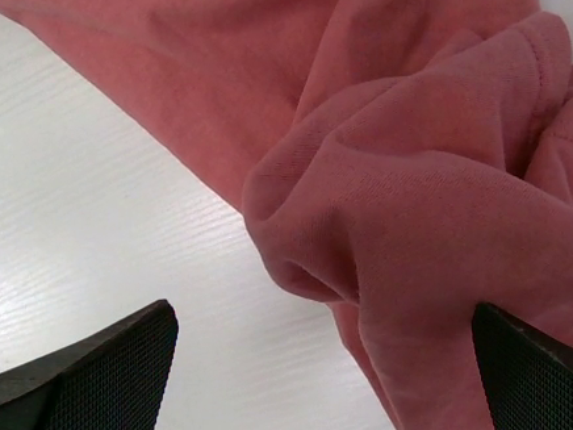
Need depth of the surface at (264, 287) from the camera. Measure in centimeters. roughly 26.7 centimeters
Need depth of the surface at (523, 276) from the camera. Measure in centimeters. roughly 13.2 centimeters
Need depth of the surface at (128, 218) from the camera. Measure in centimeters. roughly 27.7 centimeters
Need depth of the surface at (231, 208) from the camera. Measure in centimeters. roughly 26.5 centimeters
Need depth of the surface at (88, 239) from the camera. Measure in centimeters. roughly 28.2 centimeters
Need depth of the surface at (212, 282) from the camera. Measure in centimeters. roughly 27.2 centimeters
